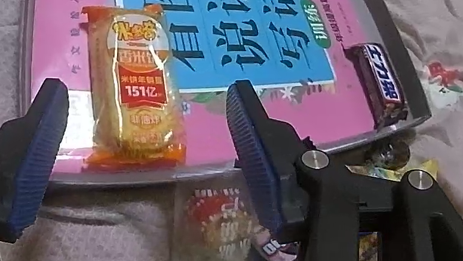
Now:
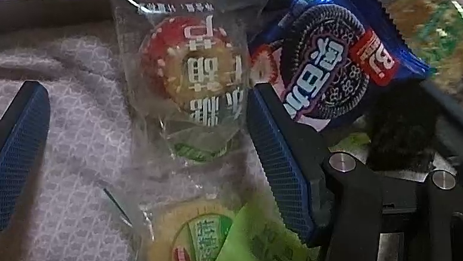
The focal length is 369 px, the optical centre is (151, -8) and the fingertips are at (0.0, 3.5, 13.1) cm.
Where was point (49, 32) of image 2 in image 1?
[117, 195]
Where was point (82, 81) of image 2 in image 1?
[137, 226]
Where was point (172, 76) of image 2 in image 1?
[209, 232]
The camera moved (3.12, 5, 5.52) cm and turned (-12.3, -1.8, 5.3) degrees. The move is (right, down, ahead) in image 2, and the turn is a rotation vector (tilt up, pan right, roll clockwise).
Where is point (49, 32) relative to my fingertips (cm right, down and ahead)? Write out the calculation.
In image 1: (117, 195)
Lens distortion: noticeable, but triangulation still works here
Corrected for the turn = (117, 195) rotated by (12.3, 1.8, -5.3) degrees = (145, 103)
Parallax in x = 145 − 49 = 96 px
Pixels from centre = 145 − 151 = -6 px
Depth = (focal length × move right − pixels from centre × move ahead) ÷ parallax = (369 × 3.12 − (-6) × 5.52) ÷ 96 = (1151.28 − (-33.12)) ÷ 96 = 1184.4 ÷ 96 = 12.3 cm
Right of the camera = (x − centre x) × depth ÷ focal length = (49 − 151) × 12.3 ÷ 369 = -3.4 cm
Down from the camera = (y − centre y) × depth ÷ focal length = (32 − (-8)) × 12.3 ÷ 369 = 1.3 cm
Offset = (right, down, depth) − fingertips = (-3.4, 1.3, 12.3) − (0.0, 3.5, 13.1) = (-3.4, -2.2, -0.8) cm
Would the fingertips close on that exact spot? no
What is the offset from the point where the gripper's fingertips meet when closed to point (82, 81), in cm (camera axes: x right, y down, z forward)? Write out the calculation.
In image 1: (137, 226)
Lens distortion: noticeable, but triangulation still works here
Corrected for the turn = (137, 226) rotated by (12.3, 1.8, -5.3) degrees = (166, 127)
Parallax in x = 166 − 82 = 84 px
Pixels from centre = 166 − 151 = 15 px
Depth = (focal length × move right − pixels from centre × move ahead) ÷ parallax = (369 × 3.12 − 15 × 5.52) ÷ 84 = (1151.28 − 82.8) ÷ 84 = 1068.48 ÷ 84 = 12.7 cm
Right of the camera = (x − centre x) × depth ÷ focal length = (82 − 151) × 12.7 ÷ 369 = -2.4 cm
Down from the camera = (y − centre y) × depth ÷ focal length = (81 − (-8)) × 12.7 ÷ 369 = 3.1 cm
Offset = (right, down, depth) − fingertips = (-2.4, 3.1, 12.7) − (0.0, 3.5, 13.1) = (-2.4, -0.4, -0.4) cm
Would the fingertips close on that exact spot? maybe
